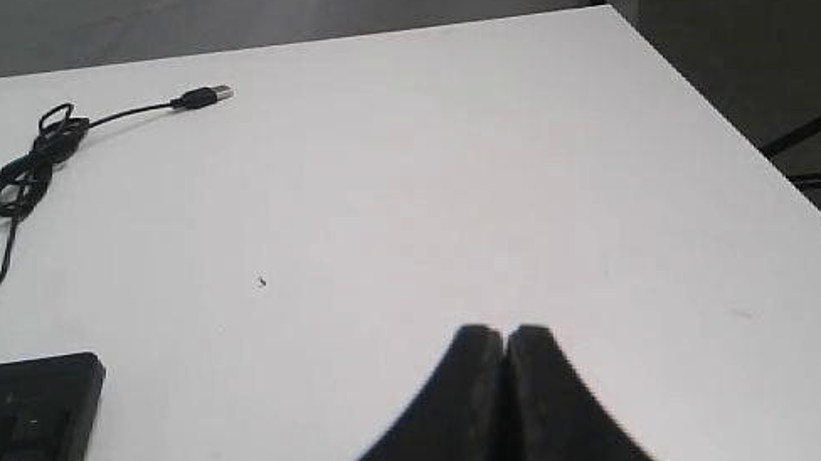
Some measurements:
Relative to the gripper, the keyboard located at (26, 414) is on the left.
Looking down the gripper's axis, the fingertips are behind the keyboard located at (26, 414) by 6.6in.
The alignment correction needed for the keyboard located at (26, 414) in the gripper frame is 6.9in to the left and 4.5in down.
